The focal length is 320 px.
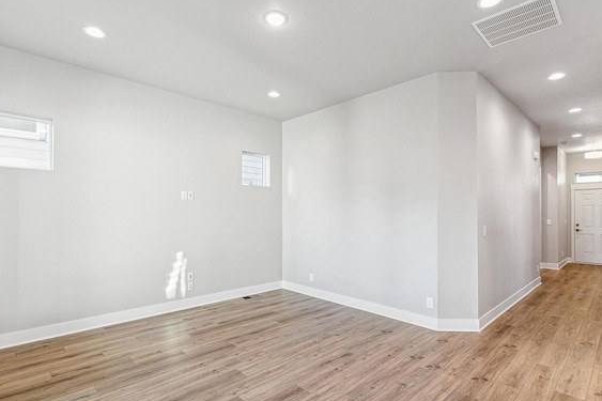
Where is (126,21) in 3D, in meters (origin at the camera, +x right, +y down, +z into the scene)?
(-1.56, -1.60, 2.87)

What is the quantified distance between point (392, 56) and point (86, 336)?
463cm

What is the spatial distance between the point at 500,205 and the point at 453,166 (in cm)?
119

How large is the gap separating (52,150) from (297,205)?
11.7 ft

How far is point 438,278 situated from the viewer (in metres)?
3.83

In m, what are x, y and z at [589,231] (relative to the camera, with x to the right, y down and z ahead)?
(7.83, 0.85, 8.62)

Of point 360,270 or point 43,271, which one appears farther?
point 360,270

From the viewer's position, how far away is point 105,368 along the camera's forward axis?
112 inches

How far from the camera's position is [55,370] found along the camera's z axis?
2.81 meters

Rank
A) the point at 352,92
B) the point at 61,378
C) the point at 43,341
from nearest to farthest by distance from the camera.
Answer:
the point at 61,378
the point at 43,341
the point at 352,92

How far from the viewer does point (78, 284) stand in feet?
12.2

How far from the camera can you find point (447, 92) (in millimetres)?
3889

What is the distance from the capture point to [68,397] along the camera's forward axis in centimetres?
242

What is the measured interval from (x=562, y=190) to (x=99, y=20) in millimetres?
10556

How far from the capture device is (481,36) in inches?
120

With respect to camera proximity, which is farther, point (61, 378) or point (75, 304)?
point (75, 304)

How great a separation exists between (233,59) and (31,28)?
1.87m

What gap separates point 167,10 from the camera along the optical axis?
2.70 metres

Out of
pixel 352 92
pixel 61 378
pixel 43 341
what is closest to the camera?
pixel 61 378

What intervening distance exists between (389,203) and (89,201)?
382cm

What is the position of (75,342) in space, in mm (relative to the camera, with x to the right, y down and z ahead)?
(-2435, 1539, 3389)

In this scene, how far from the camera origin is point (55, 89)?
3.63 meters

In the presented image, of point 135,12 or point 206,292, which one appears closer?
point 135,12
